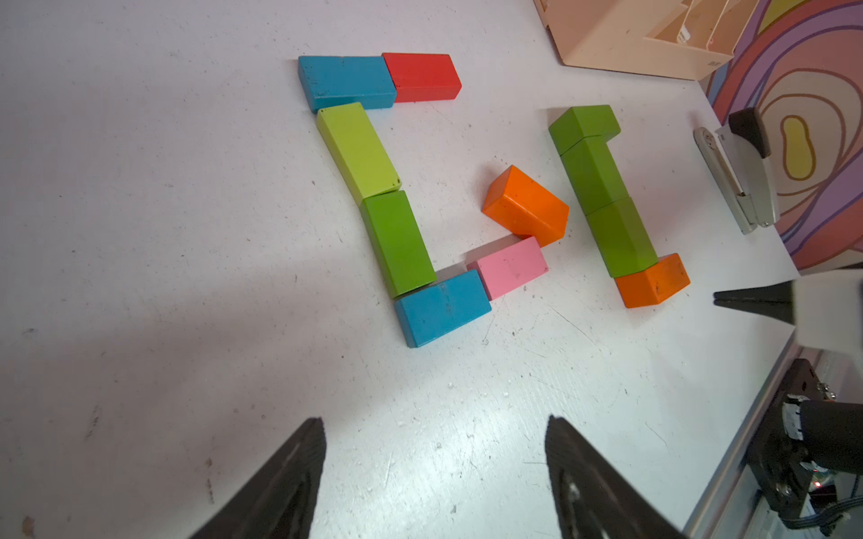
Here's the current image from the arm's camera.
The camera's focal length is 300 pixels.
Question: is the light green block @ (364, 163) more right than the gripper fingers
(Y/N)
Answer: N

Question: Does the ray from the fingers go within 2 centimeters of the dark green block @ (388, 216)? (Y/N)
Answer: N

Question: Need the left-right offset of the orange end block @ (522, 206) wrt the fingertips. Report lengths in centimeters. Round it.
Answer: right by 7 centimeters

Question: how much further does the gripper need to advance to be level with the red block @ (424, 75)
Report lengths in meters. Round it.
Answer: 0.21 meters

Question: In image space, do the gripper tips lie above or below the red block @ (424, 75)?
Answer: below

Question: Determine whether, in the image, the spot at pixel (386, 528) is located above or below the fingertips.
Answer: below

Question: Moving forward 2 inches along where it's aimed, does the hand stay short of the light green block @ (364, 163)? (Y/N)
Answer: Y

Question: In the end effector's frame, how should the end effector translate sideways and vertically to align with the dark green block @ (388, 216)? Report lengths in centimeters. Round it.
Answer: left by 3 centimeters and up by 3 centimeters

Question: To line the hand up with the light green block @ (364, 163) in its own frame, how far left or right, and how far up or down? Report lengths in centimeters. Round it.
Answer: left by 4 centimeters and up by 6 centimeters

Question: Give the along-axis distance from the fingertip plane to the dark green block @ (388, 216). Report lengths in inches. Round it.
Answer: 5 inches

